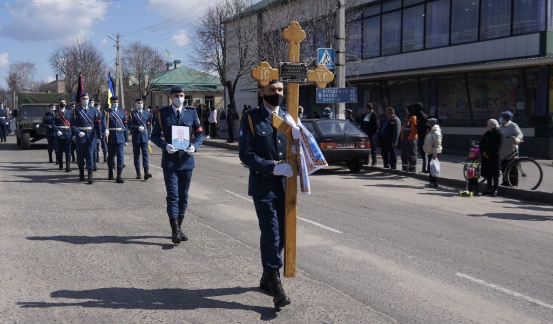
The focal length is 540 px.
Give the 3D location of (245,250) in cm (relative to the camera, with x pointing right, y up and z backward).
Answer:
(-38, -108, -668)

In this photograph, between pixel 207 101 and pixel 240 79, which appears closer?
pixel 240 79

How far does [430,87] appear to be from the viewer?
23297 mm

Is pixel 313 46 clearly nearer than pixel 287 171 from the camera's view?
No

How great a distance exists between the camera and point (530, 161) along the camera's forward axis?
11.8 metres

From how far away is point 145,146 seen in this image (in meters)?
12.6

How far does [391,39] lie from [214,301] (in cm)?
2278

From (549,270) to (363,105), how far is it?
72.3 feet

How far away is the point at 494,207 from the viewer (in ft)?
34.1

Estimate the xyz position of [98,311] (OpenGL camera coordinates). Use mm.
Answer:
(-1524, -1279, -4664)

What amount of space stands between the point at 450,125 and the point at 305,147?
62.6 ft

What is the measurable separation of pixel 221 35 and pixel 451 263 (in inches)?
1070

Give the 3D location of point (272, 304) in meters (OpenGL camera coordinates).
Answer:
(-0.03, -1.27, -4.85)

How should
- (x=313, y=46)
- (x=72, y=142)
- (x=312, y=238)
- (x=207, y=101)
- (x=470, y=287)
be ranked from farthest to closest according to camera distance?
(x=207, y=101) → (x=313, y=46) → (x=72, y=142) → (x=312, y=238) → (x=470, y=287)

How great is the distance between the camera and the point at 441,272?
19.3ft

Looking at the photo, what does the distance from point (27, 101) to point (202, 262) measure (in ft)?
74.8

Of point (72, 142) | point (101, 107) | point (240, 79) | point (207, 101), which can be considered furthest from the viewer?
point (207, 101)

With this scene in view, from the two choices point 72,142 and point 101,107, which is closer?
point 72,142

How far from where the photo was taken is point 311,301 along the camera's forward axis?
4934 millimetres

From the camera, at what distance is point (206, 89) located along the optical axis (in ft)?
196

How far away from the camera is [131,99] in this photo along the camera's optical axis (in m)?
68.6

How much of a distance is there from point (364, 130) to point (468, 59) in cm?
706

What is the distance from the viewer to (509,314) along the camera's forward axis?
473 cm
